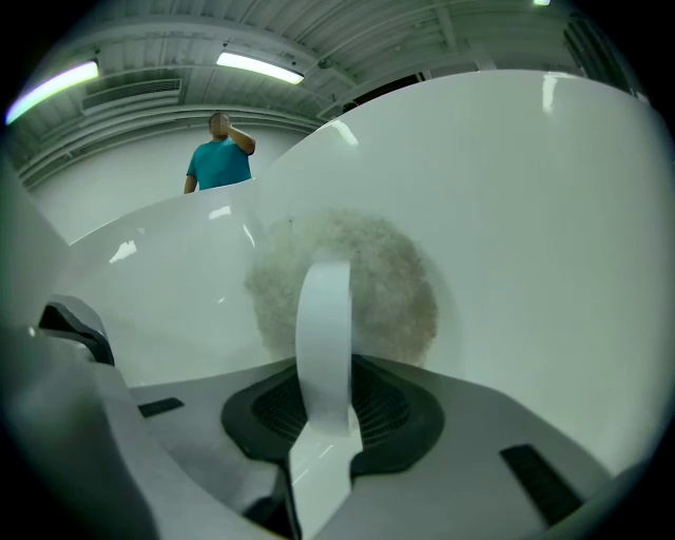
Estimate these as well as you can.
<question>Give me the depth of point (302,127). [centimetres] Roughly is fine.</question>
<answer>249 centimetres</answer>
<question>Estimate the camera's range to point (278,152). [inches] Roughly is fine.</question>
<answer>96 inches</answer>
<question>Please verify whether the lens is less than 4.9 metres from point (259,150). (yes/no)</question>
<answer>yes</answer>
